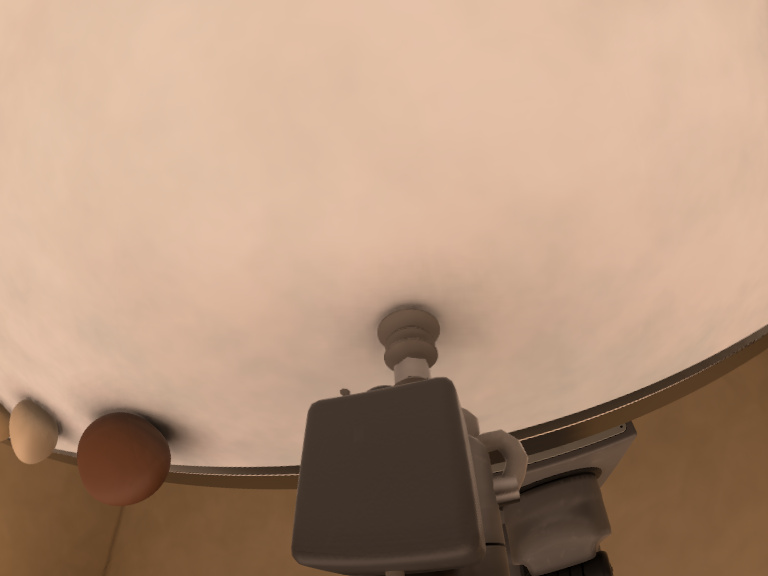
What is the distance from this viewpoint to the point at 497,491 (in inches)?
2.87

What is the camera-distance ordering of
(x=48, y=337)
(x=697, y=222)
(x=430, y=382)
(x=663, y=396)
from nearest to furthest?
1. (x=430, y=382)
2. (x=697, y=222)
3. (x=48, y=337)
4. (x=663, y=396)

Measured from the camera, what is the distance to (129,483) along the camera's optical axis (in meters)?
0.15

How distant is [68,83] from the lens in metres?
0.07

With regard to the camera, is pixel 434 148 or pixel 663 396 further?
pixel 663 396

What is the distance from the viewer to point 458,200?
0.10 metres

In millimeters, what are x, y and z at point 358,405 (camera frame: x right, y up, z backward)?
(-5, -23, -64)

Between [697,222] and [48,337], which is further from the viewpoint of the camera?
[48,337]

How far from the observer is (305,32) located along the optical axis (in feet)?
0.24

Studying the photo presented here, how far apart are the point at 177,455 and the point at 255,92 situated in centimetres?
29.0

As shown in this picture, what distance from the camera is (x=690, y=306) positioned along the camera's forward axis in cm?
13.6

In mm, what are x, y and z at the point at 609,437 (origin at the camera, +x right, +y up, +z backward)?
(263, -174, -310)

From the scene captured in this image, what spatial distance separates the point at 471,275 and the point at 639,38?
4.18 inches

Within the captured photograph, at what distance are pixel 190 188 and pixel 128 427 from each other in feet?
0.61

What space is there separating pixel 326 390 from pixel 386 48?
0.15 metres

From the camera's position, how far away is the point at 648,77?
73 mm

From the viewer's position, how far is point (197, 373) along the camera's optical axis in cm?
15.8

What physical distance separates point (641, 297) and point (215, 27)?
0.20 metres

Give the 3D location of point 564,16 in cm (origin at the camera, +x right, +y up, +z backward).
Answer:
(5.2, 7.8, -6.6)

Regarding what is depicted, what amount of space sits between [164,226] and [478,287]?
0.12 meters

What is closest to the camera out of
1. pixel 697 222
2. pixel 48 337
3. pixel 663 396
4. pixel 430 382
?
pixel 430 382

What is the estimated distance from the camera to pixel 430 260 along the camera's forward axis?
118mm
